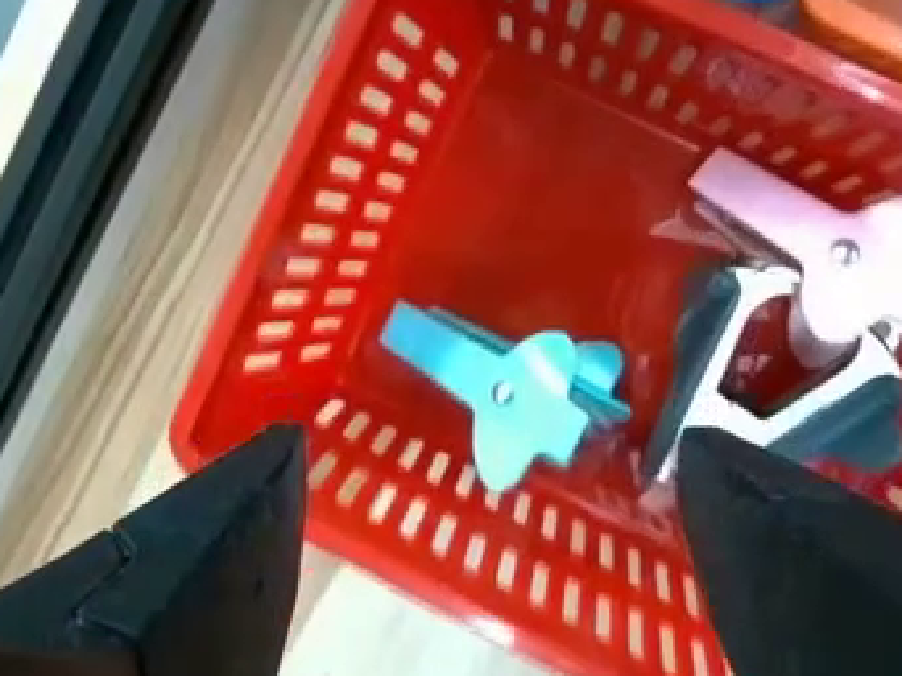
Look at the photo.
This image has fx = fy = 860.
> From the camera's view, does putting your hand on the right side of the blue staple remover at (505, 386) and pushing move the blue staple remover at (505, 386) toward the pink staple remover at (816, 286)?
No.
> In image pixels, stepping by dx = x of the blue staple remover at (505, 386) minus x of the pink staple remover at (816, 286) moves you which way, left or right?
Left.
